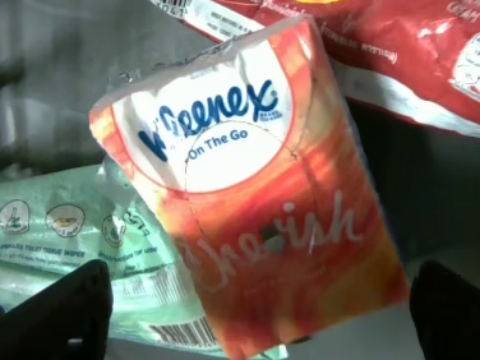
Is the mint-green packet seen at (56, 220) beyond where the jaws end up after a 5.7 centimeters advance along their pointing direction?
no

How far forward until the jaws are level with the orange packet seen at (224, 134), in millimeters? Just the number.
5

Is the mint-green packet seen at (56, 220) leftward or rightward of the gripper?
left

